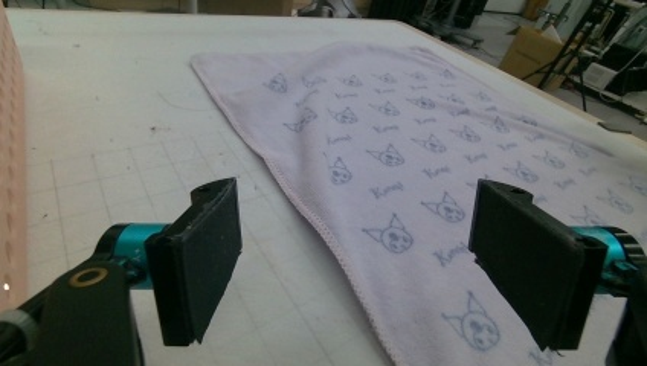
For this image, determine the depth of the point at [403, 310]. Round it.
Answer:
~16 cm
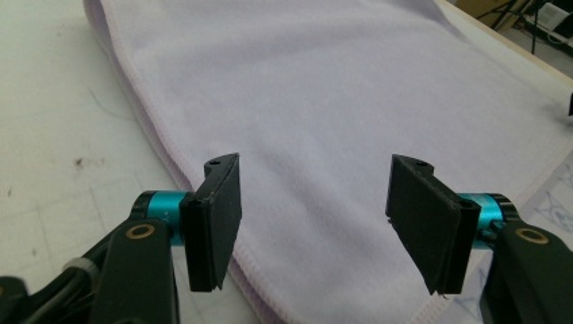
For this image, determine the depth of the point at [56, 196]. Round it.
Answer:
~13 cm
